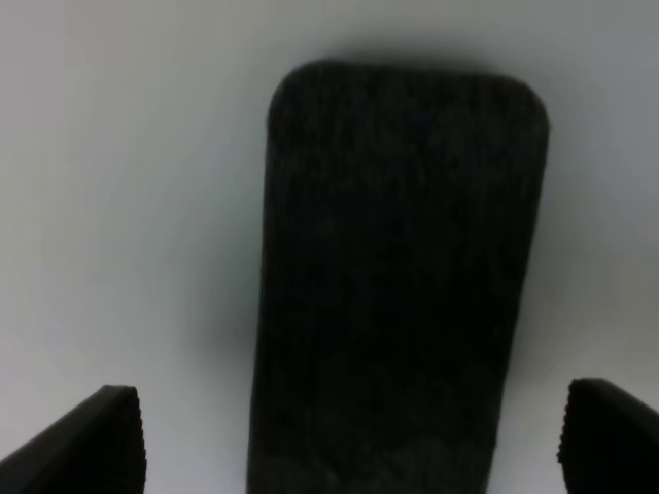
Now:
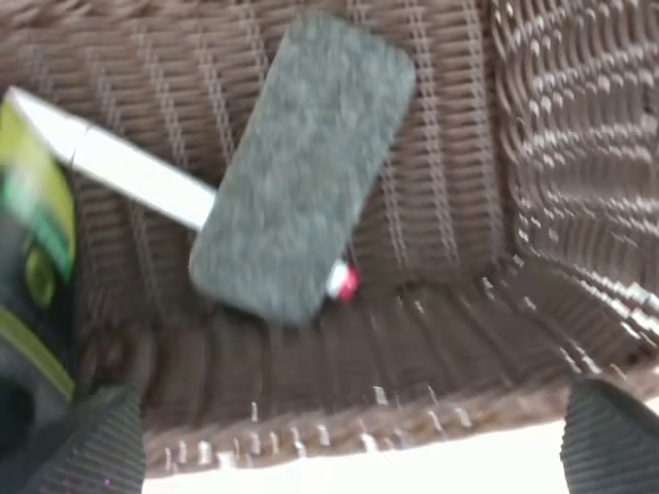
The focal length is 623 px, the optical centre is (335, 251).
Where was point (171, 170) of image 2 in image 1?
out of view
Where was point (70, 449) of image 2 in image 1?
on the gripper
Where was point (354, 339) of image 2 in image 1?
out of view
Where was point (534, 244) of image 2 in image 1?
out of view
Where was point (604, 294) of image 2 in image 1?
out of view
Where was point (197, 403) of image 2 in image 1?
out of view
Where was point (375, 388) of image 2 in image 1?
out of view
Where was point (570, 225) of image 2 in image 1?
out of view
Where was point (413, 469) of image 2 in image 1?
out of view
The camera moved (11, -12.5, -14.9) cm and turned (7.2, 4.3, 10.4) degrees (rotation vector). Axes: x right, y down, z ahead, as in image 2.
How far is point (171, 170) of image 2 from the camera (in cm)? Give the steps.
Same point in image 1: out of view, so can't triangulate
Depth by eye ≈ 23.4 cm
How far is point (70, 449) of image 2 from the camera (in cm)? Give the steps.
Same point in image 1: it moves with the camera, so can't triangulate
Depth by eye ≈ 9.4 cm
